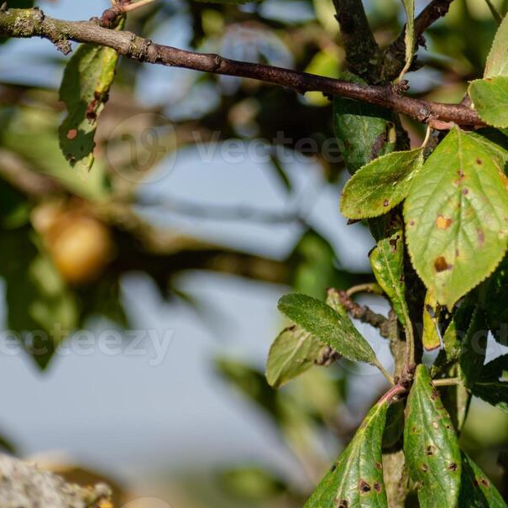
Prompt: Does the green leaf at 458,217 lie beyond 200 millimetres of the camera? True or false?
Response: True

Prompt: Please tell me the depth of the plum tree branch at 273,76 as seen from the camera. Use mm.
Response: Approximately 401 millimetres

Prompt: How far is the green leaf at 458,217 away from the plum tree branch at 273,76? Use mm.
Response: Approximately 65 millimetres

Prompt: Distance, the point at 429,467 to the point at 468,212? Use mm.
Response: Approximately 63 millimetres

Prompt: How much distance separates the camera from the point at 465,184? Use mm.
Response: Approximately 375 millimetres

